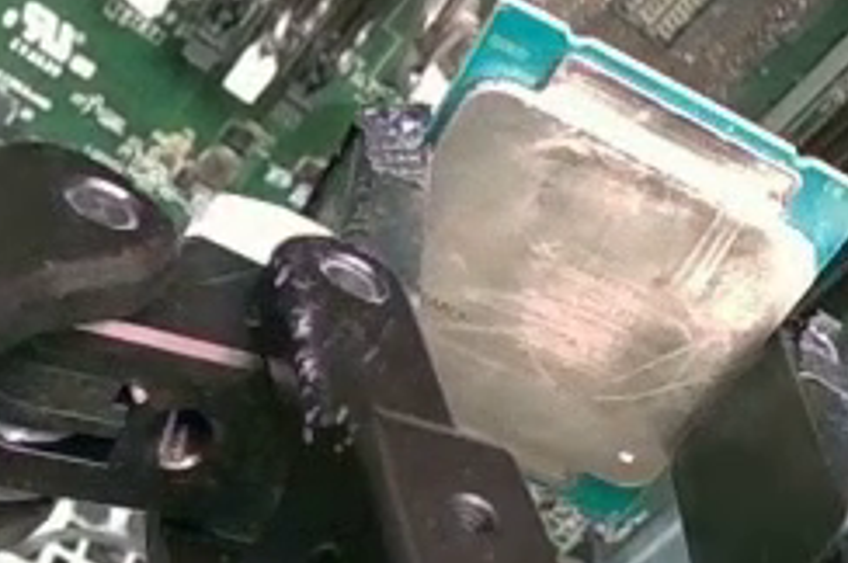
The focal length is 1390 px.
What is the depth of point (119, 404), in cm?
10.5
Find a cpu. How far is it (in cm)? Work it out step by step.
Location: (616, 300)
Opposite edges: (425, 183), (738, 357)
Span in pixels = √((738 − 425)² + (357 − 183)²) = 358 px
Actual span ≈ 3.9 cm
Distance from the camera = focal length × actual span ÷ span in pixels = 1390 × 3.9 ÷ 358 = 15.1 cm
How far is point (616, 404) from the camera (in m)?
0.154
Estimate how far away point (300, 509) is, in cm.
9.6
